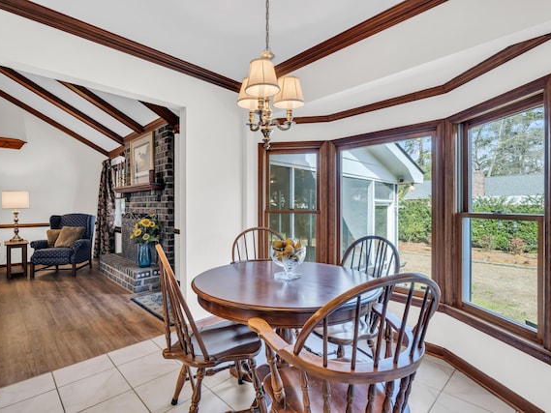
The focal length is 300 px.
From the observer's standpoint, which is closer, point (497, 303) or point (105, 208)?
point (497, 303)

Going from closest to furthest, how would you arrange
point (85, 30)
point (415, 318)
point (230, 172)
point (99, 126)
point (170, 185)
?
point (85, 30)
point (415, 318)
point (230, 172)
point (170, 185)
point (99, 126)

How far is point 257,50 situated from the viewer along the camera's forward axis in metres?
2.78

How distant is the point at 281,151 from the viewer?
355 centimetres

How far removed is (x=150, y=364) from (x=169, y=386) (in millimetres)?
378

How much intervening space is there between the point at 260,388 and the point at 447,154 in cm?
225

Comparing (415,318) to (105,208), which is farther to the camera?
(105,208)

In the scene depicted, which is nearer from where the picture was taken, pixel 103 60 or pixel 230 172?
pixel 103 60

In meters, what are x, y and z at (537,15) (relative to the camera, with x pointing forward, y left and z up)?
(1.60, -1.34, 0.98)

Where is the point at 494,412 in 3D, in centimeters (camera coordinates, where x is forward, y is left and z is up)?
(186, -130, -123)

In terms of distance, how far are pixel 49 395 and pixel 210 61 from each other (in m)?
2.97

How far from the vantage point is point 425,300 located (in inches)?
44.3

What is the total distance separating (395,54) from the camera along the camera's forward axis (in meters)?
2.26

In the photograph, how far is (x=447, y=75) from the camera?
2.34 metres

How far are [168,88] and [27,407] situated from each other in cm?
268

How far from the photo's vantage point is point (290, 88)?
6.67 ft

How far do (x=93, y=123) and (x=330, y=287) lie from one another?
573 cm

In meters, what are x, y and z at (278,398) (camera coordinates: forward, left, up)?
(1.17, -0.01, -0.74)

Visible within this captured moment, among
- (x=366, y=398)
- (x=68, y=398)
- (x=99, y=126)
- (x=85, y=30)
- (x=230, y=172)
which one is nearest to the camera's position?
(x=366, y=398)

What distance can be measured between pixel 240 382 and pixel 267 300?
1.01m

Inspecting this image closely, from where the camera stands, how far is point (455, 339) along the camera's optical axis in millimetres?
2405

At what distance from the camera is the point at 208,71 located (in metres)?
3.12

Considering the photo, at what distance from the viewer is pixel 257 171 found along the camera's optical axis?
3598mm
